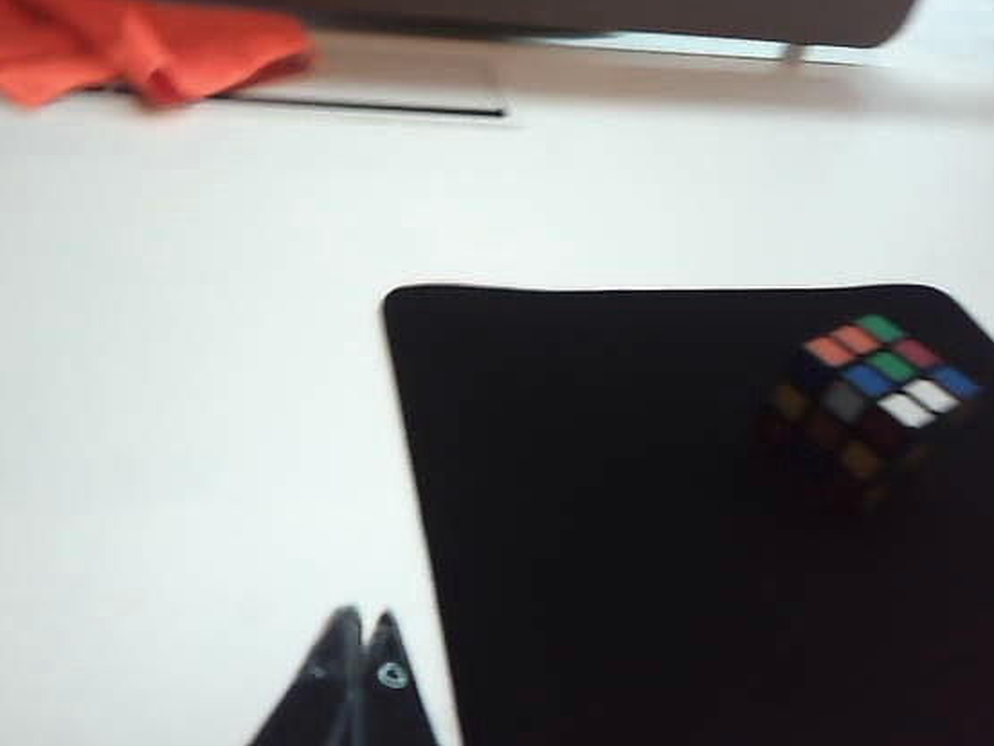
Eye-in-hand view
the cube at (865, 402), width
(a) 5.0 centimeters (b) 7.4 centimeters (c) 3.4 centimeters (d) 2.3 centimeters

b

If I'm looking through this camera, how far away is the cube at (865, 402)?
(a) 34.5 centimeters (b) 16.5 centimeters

a

